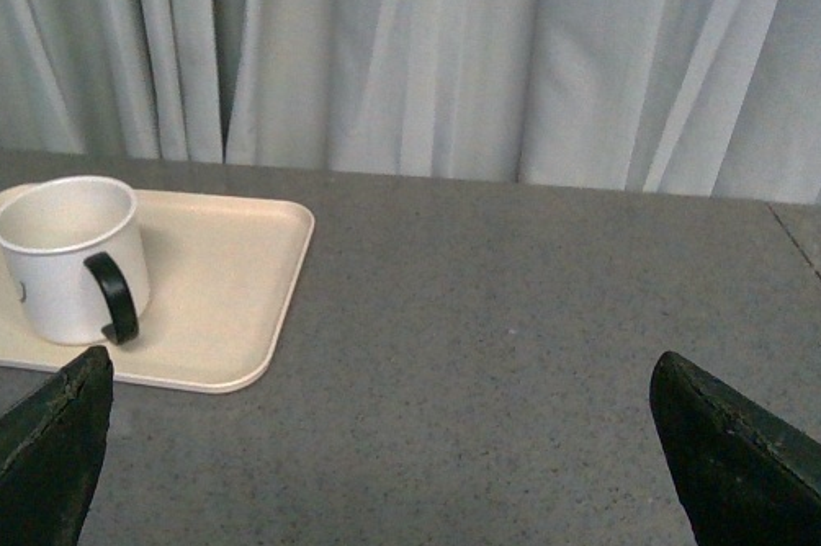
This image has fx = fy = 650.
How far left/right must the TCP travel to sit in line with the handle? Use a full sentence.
The lateral shift required before the jaws line up with the handle is 5.4 in to the left.
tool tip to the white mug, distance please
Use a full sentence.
The white mug is located 13.6 in from the end effector's fingertips.
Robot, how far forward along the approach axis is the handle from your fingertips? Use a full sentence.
For the fingertips to be even with the handle, the arm must advance 9.6 in.
